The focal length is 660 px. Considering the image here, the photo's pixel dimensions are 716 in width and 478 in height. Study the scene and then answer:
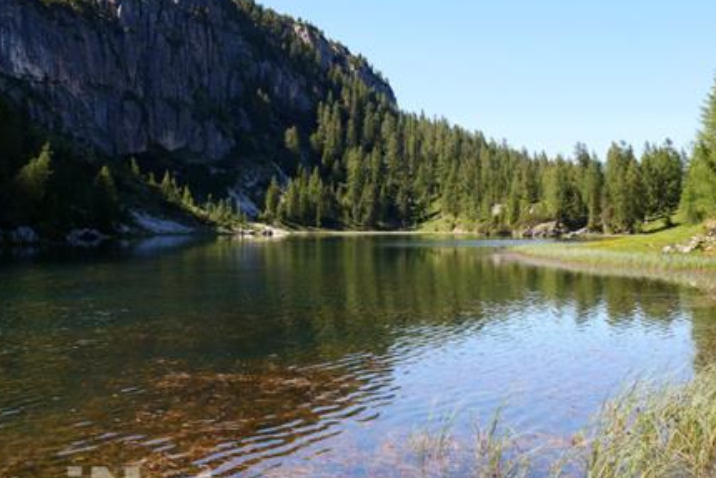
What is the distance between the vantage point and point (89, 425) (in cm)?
1849

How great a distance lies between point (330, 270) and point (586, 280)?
27794mm

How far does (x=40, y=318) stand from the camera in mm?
37359

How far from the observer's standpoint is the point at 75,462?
51.2ft

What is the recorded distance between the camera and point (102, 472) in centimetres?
1504

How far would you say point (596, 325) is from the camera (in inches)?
1580

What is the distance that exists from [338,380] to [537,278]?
47.3m

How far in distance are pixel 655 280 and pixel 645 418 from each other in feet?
167

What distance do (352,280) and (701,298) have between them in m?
29.6

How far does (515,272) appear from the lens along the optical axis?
76.7 meters

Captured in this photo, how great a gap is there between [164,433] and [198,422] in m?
1.40

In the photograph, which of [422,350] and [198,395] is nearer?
[198,395]

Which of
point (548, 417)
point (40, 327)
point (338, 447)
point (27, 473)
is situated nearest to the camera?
point (27, 473)

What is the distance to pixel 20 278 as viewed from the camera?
2280 inches

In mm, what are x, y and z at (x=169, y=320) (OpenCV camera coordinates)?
(-11338, 4903, 38522)

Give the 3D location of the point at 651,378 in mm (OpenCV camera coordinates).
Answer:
(10781, 5199, 25692)

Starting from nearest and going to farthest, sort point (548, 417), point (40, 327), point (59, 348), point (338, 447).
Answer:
1. point (338, 447)
2. point (548, 417)
3. point (59, 348)
4. point (40, 327)

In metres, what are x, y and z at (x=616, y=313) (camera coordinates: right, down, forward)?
(16.61, 4.88, 44.74)

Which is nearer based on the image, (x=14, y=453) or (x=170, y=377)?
(x=14, y=453)

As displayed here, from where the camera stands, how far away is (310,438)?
18.2 meters

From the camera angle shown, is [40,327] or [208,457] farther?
[40,327]

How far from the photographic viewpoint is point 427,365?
28501mm

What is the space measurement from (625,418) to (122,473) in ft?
43.2
